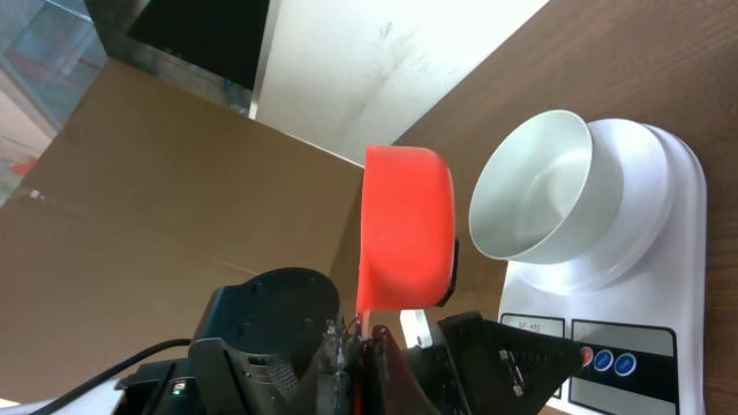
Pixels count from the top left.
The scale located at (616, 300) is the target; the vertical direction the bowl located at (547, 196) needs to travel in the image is down.
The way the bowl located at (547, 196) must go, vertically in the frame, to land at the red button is down.
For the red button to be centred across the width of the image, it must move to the left.
